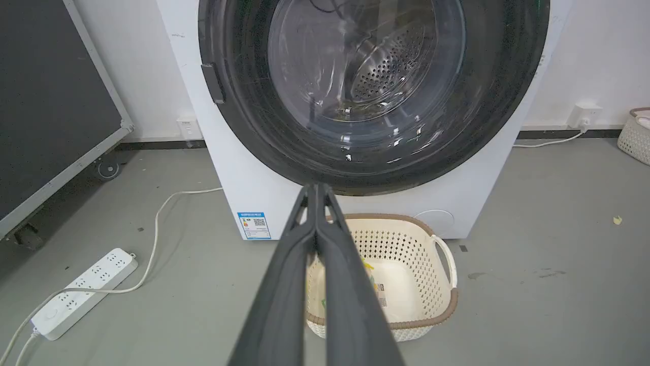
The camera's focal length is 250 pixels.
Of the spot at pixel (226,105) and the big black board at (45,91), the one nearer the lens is the spot at pixel (226,105).
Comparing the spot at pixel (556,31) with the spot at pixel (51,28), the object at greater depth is the spot at pixel (51,28).
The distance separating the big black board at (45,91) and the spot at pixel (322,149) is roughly 93.9 cm.
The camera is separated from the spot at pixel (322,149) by 47.1 cm.
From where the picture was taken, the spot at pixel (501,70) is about 34.9 cm away.
